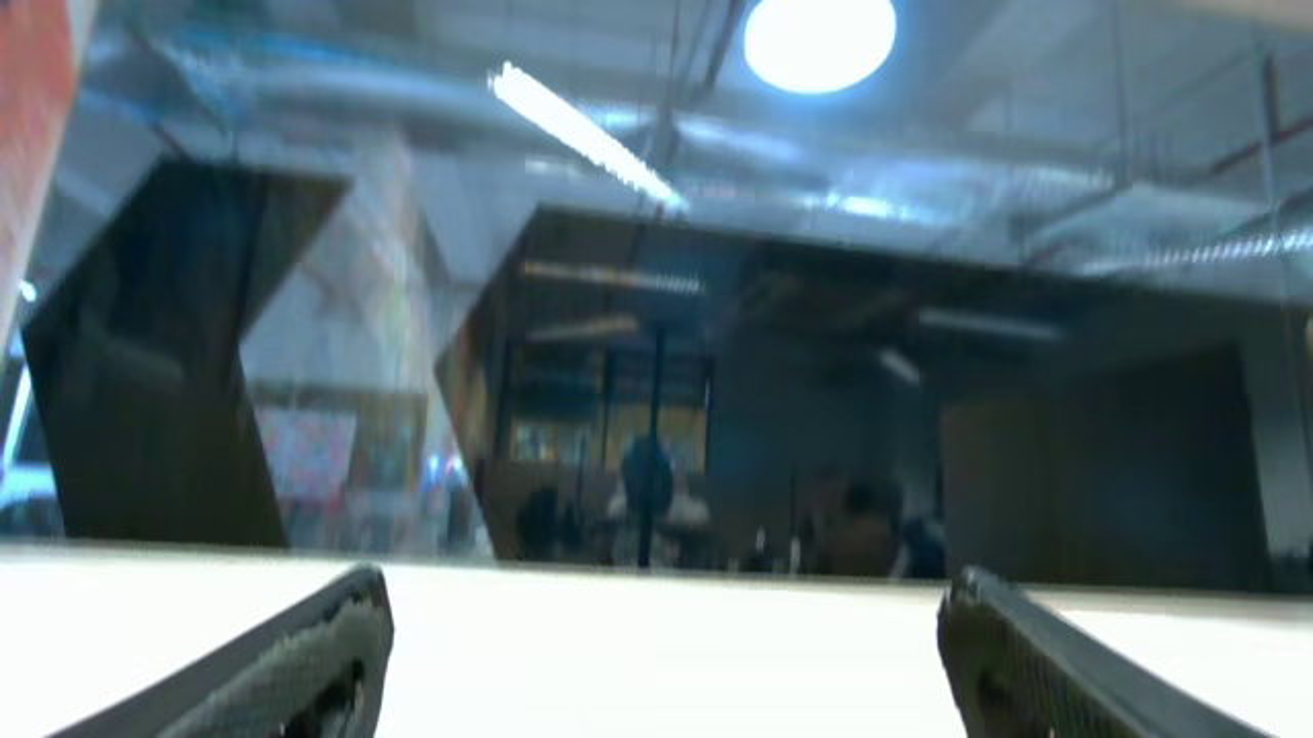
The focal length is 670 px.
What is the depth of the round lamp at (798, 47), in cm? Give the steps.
Physical span ≈ 18.7 cm
Edge pixels: (743, 47), (893, 47)
Span in pixels = 893 - 743 = 150 px
Depth = focal length × physical span / span in pixels = 670 × 18.7 / 150 = 83.5 cm
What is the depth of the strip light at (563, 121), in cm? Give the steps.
Physical span ≈ 26.0 cm
Edge pixels: (489, 71), (687, 206)
Span in pixels = √((687 - 489)² + (206 - 71)²) = 240 px
Depth = focal length × physical span / span in pixels = 670 × 26.0 / 240 = 72.6 cm
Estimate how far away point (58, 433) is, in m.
0.607
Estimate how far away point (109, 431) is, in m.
0.616
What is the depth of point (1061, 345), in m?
0.785
